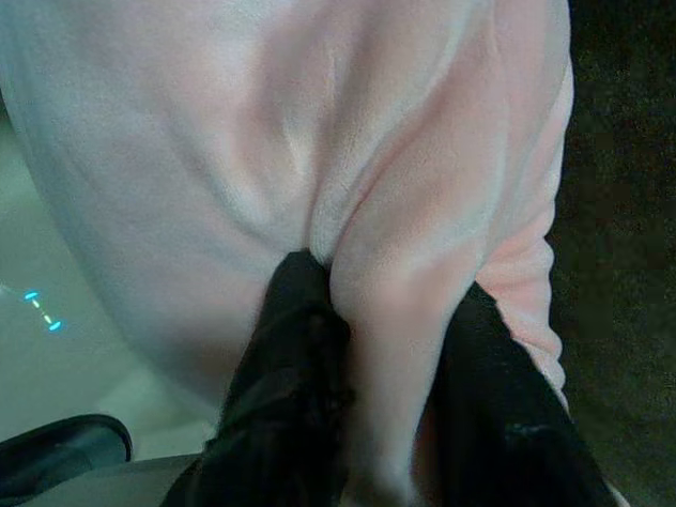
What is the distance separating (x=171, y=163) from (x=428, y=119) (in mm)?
49

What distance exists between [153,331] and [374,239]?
6.4 centimetres

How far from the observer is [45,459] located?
334 mm

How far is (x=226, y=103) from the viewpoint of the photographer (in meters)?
0.079

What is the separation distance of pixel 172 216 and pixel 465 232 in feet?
0.188

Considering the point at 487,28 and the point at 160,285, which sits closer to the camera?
the point at 487,28

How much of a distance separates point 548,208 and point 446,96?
0.175 feet

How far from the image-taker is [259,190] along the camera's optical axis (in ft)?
0.272

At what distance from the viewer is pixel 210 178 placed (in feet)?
0.273

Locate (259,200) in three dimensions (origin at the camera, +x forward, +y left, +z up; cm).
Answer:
(8.3, 1.5, 1.0)

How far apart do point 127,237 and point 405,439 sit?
2.76 inches

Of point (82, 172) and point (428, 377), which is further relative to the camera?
point (82, 172)

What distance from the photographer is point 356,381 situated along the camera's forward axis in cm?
6.6

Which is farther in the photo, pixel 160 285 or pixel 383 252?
pixel 160 285

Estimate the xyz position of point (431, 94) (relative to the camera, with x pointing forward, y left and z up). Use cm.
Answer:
(6.9, -1.5, 2.5)

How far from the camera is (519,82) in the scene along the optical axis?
74mm

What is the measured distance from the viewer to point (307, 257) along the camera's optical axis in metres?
0.083

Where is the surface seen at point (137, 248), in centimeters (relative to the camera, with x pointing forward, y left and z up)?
(9.4, 4.4, 0.1)

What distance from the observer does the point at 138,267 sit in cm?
9.6

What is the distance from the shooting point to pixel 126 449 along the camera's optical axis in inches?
14.65
